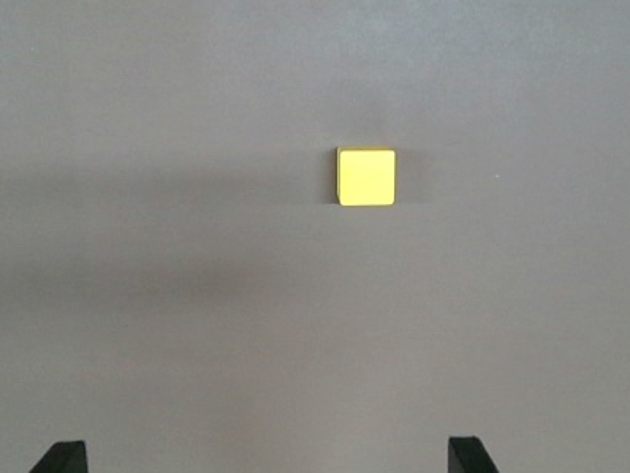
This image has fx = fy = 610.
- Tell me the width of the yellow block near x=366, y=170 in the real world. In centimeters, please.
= 5.1
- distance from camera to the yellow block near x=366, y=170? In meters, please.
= 0.552
